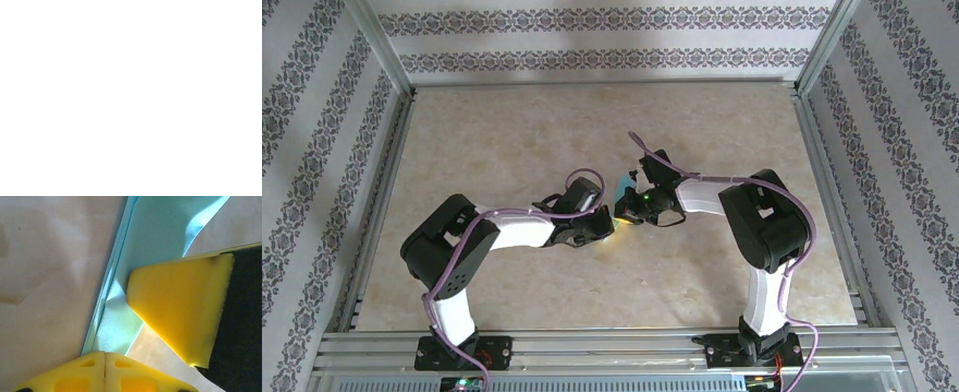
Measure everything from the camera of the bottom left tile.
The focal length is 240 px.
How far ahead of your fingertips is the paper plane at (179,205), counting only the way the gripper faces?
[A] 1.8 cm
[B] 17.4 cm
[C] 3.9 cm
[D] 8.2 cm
[C] 3.9 cm
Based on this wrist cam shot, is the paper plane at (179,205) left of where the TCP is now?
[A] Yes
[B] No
[B] No
